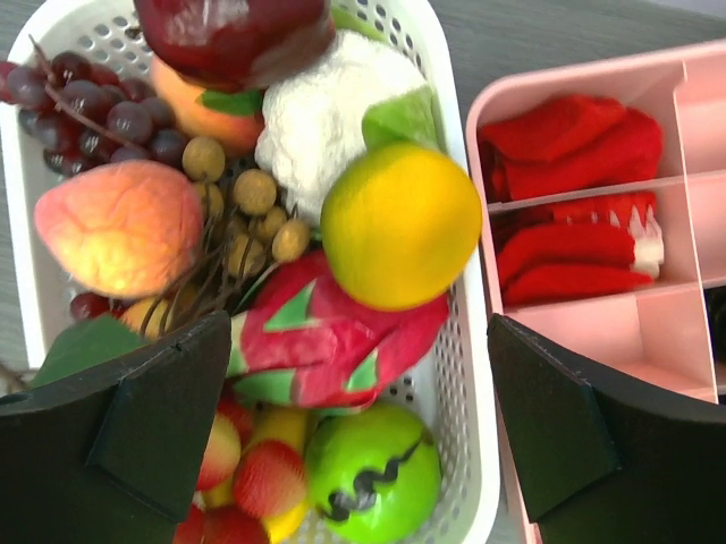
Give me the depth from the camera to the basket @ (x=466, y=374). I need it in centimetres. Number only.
24

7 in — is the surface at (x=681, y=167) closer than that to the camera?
No

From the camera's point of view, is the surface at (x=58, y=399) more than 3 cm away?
Yes

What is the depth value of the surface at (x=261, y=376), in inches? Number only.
9

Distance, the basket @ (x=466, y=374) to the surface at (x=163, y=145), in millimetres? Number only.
200

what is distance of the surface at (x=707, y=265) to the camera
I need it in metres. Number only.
0.30

